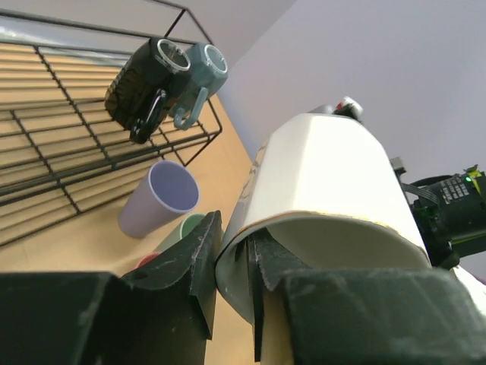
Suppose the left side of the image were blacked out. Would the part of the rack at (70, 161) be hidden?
yes

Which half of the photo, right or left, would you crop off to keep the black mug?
right

